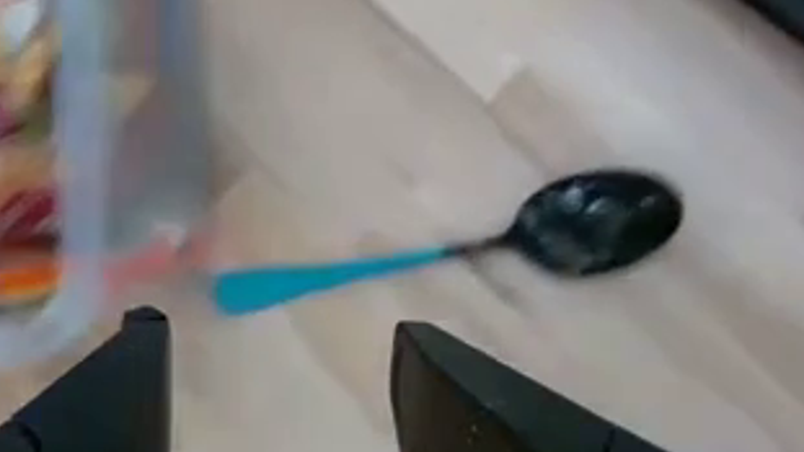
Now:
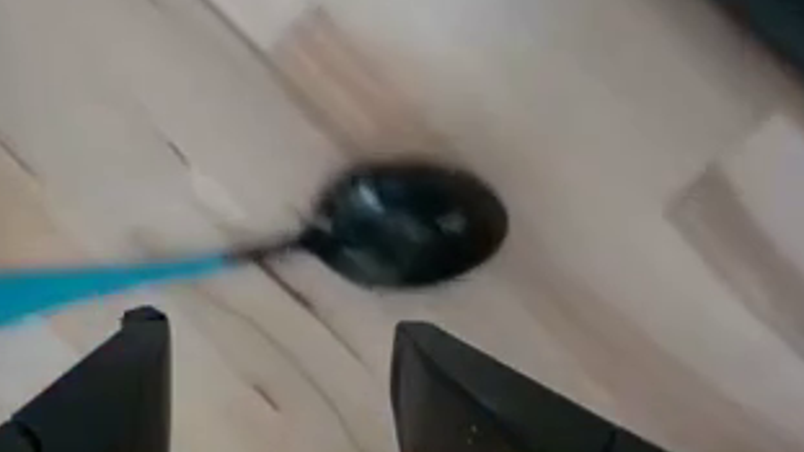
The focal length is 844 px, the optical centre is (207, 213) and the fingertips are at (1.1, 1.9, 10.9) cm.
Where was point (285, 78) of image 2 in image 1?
[500, 121]
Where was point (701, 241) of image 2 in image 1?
out of view
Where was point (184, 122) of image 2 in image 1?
[417, 153]
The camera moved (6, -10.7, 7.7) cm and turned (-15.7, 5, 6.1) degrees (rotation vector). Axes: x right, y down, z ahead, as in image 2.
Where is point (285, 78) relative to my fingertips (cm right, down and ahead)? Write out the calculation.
Match in image 1: (500, 121)
Lens distortion: small
Without the rotation = (500, 121) rotated by (15.7, -5, -6.1) degrees = (414, -150)
Disparity in y = -150 - 78 = -228 px
Pixels from centre = -150 - 213 = -363 px
Depth = (focal length * move down - pixels from centre * move ahead) / disparity = (844 * (-10.7) - (-363) * 7.7) / (-228) = (-9030.8 - (-2795.1)) / (-228) = -6235.7 / (-228) = 27.3 cm
Right of the camera = (x - centre x) * depth / focal length = (285 - 207) * 27.3 / 844 = 2.5 cm
Down from the camera = (y - centre y) * depth / focal length = (78 - 213) * 27.3 / 844 = -4.4 cm
Offset = (right, down, depth) - fingertips = (2.5, -4.4, 27.3) - (1.1, 1.9, 10.9) = (1.4, -6.3, 16.4) cm
Between the fingers? no
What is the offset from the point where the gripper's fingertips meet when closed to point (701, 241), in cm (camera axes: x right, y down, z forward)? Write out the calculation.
Match in image 1: out of view, so can't triangulate
Depth by eye ~ 24.0 cm
Right of the camera ~ 14.2 cm
Down from the camera ~ 0.8 cm
Offset = (right, down, depth) - fingertips = (14.2, 0.8, 24.0) - (1.1, 1.9, 10.9) = (13.1, -1.1, 13.1) cm
Between the fingers? no
